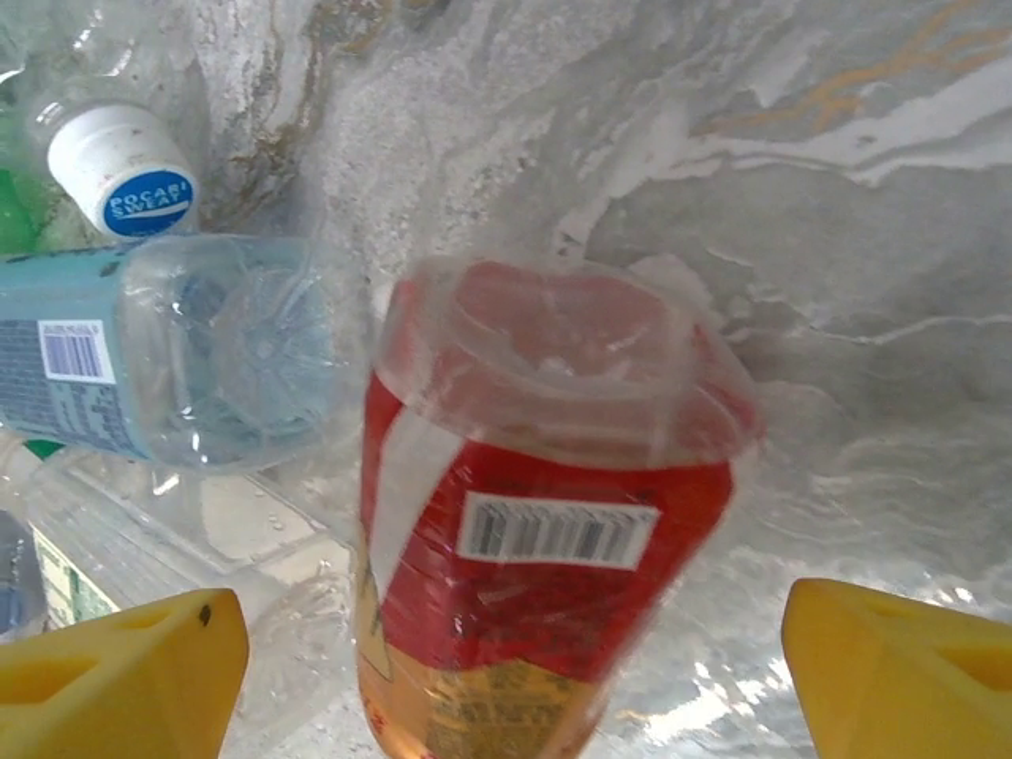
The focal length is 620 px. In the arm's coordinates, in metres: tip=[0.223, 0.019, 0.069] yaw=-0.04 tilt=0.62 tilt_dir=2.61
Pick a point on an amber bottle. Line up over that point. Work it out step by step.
Amber bottle: at (538, 555)
Going straight down, the gripper lands at: (515, 614)
Error right in the picture ~ 0.006 m
Error up in the picture ~ 0.011 m
Picture right, in the arm's axes = (cos(yaw), sin(yaw)) = (cos(-0.04), sin(-0.04)) = (0.999, -0.040)
Picture up, in the arm's axes = (-sin(yaw), cos(yaw)) = (0.040, 0.999)
Move = error right * picture right + error up * picture up = 0.006 * (0.999, -0.040) + 0.011 * (0.040, 0.999) = (0.006, 0.011) m
New position = tip + move = (0.223, 0.019) + (0.006, 0.011) = (0.229, 0.030) m
Length of the move = sqrt(0.006**2 + 0.011**2) = 0.013 m
Lined up before the move (within 0.02 m)? 0.013 < 0.02, so yes
